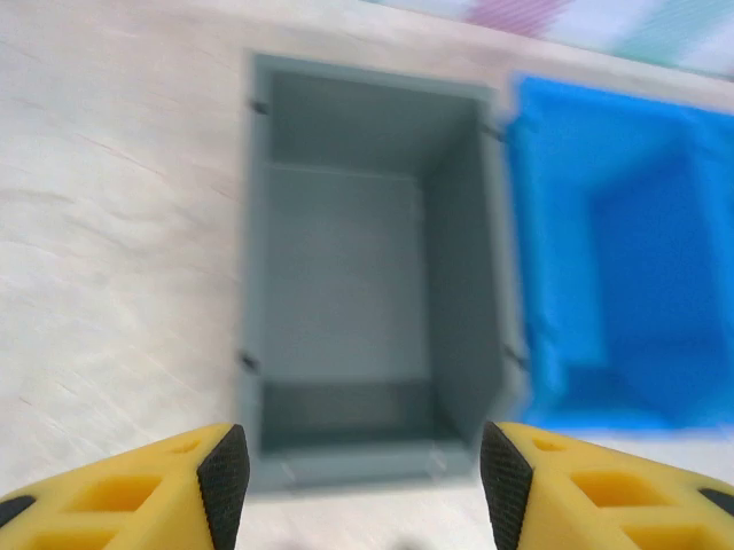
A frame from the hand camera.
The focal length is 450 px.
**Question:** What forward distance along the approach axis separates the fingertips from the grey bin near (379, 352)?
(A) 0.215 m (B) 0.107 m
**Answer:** (A) 0.215 m

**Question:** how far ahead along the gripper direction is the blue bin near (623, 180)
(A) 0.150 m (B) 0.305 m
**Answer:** (B) 0.305 m

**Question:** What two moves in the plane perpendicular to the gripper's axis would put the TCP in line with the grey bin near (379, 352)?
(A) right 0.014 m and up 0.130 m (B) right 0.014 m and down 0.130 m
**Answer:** (B) right 0.014 m and down 0.130 m

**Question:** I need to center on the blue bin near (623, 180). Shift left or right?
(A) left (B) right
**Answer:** (B) right

